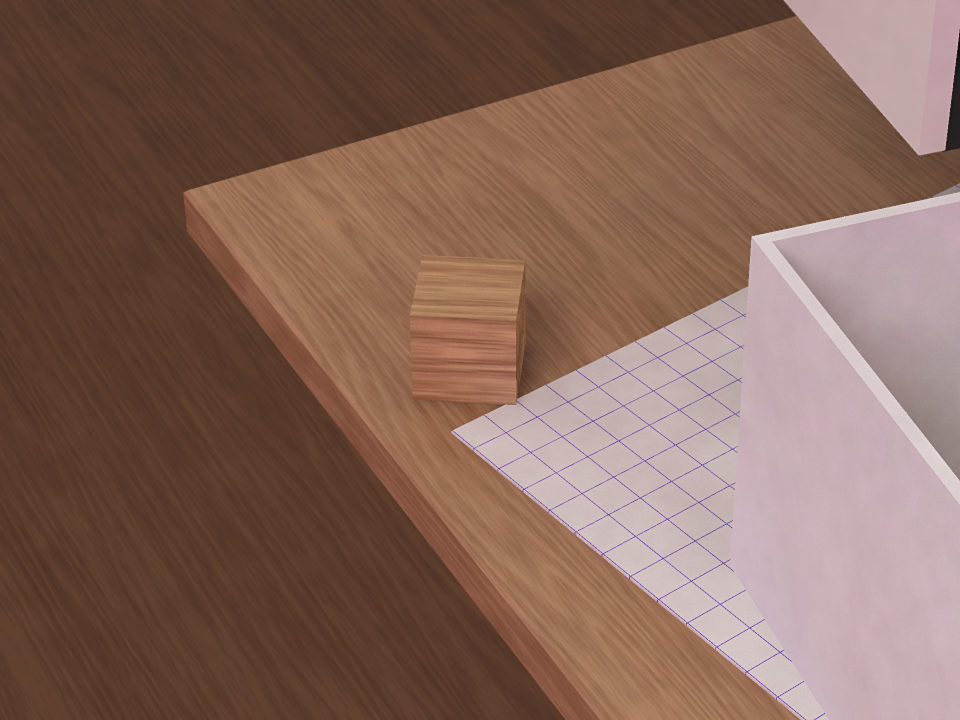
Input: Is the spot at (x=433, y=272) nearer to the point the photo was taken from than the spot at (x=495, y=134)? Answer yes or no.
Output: yes
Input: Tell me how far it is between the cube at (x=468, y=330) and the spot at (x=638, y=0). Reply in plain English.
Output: From the cube at (x=468, y=330) to the spot at (x=638, y=0) it is 176cm.
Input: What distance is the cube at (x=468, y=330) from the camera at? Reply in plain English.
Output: The photo places the cube at (x=468, y=330) at a depth of 111cm.
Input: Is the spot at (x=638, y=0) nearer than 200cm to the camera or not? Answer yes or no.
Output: no
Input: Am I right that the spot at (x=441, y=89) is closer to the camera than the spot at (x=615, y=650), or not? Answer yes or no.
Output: no
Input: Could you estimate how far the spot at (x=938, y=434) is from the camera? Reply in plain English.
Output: The estimated depth of the spot at (x=938, y=434) from the camera is 103cm.
